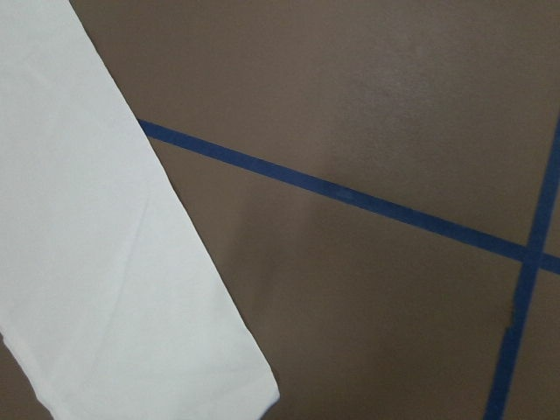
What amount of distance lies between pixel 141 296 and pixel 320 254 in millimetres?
119

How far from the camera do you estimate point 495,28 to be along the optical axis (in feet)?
0.918

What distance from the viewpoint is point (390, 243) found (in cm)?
25.6

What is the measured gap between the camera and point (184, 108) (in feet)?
0.941

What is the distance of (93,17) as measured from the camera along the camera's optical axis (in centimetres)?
30.9

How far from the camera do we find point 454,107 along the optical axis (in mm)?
271

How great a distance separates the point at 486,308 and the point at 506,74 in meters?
0.156

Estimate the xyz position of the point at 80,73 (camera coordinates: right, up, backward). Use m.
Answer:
(-0.149, 0.100, -0.300)

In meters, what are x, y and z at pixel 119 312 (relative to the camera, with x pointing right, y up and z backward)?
(-0.104, -0.067, -0.261)

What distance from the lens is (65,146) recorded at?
0.288 m

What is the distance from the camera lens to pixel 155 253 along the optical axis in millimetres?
267

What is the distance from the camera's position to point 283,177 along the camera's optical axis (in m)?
0.271

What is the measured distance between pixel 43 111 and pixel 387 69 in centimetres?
24.9

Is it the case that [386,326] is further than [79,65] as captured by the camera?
No

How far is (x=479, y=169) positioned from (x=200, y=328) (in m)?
0.205

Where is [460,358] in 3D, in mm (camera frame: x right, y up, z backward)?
(106, -89, -239)

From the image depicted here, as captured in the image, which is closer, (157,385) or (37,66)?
(157,385)

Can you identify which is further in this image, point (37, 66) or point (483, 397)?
point (37, 66)

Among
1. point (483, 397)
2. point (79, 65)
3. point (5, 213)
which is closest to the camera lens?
point (483, 397)

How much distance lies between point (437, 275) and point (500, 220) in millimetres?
53

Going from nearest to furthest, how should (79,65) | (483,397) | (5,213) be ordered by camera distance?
(483,397), (5,213), (79,65)

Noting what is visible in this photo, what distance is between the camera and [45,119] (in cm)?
29.4

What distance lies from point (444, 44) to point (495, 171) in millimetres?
96
